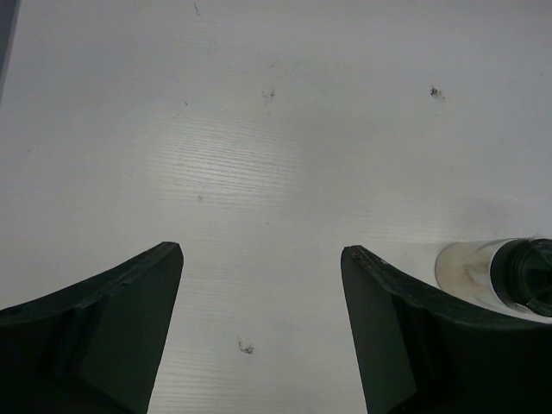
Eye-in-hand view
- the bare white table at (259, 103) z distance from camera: 37.1 cm.
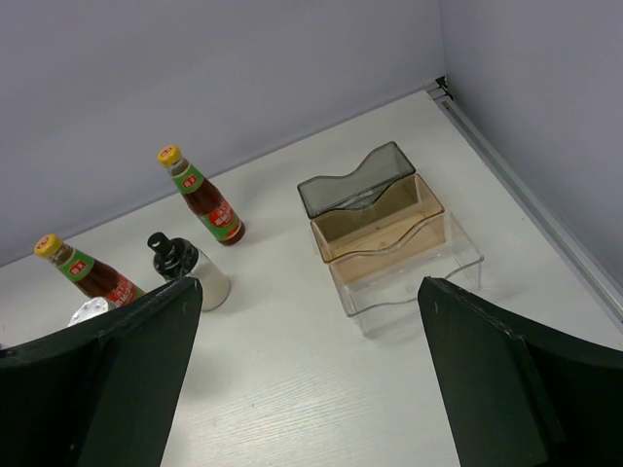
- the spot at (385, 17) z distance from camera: 65.3 cm.
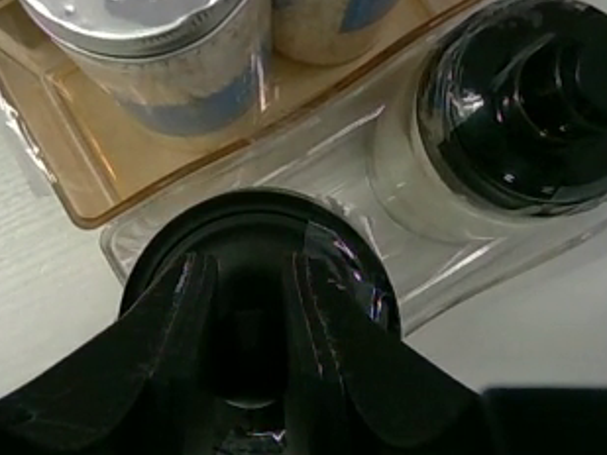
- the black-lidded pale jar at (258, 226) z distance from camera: 16.2 cm.
